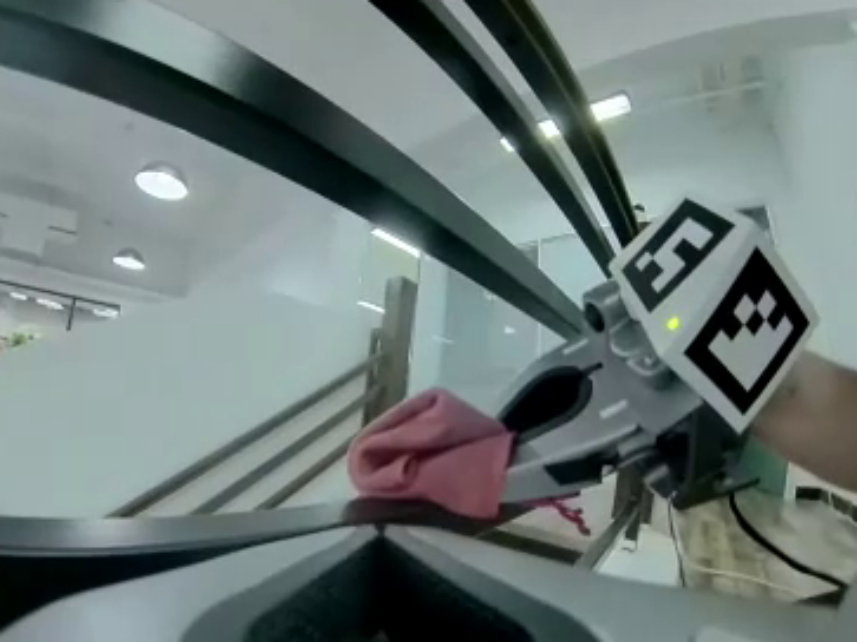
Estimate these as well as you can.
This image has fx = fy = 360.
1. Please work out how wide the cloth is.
60 mm
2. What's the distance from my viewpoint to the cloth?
184 mm
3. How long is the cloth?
84 mm
